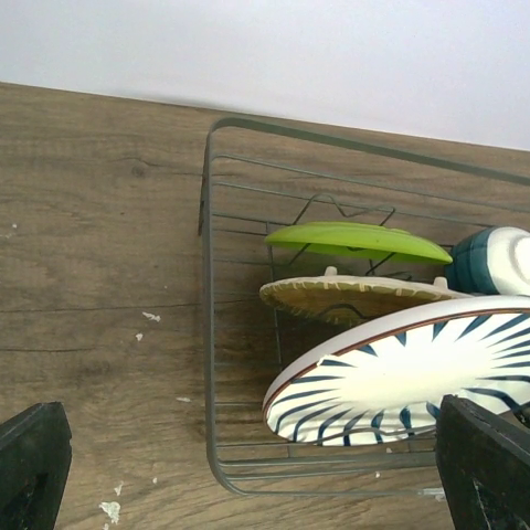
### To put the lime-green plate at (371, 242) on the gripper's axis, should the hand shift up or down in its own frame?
down

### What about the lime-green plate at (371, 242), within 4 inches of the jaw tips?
no

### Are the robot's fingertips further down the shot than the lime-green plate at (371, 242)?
yes

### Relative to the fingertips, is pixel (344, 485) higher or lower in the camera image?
lower

